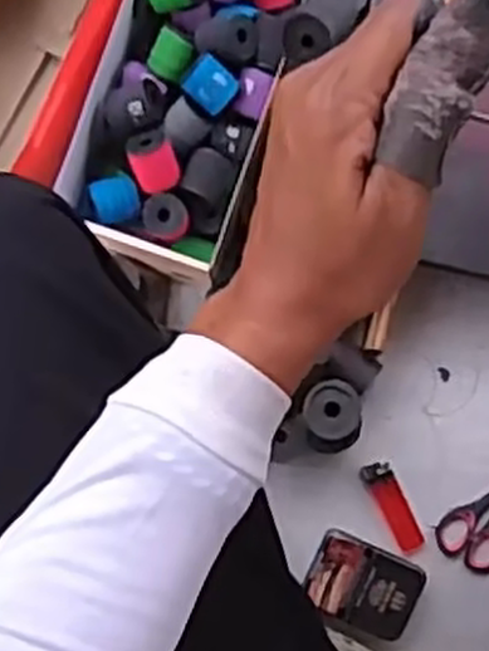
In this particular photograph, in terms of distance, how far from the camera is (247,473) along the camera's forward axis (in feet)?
1.359

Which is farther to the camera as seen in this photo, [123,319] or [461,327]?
[461,327]

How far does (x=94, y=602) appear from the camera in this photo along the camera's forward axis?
38.9 centimetres

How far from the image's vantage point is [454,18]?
0.377 meters

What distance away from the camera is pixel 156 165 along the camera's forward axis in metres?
0.783

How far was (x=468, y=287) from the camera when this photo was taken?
84.8 cm

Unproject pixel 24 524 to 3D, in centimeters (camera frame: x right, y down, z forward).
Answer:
(-9.4, 8.6, 41.3)

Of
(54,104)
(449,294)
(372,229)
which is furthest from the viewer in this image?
(449,294)

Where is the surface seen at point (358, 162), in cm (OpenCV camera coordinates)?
(4.4, -6.0, 38.1)

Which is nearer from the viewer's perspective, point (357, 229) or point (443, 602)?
point (357, 229)

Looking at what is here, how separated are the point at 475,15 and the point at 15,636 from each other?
30.0 centimetres

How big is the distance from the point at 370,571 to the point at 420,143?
0.491 m

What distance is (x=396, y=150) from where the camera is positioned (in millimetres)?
378

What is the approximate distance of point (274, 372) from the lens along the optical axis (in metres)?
0.417

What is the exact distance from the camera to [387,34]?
0.380 meters

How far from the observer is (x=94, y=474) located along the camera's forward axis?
1.343ft

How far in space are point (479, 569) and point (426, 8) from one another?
55.1cm

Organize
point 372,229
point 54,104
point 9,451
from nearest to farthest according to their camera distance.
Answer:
1. point 372,229
2. point 9,451
3. point 54,104

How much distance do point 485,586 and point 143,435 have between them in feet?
1.658

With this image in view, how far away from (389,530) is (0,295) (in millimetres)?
464

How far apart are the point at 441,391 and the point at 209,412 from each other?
469 millimetres

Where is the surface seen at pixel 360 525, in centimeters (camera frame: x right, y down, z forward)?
(9.9, 17.1, 81.4)

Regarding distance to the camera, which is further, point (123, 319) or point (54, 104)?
point (54, 104)
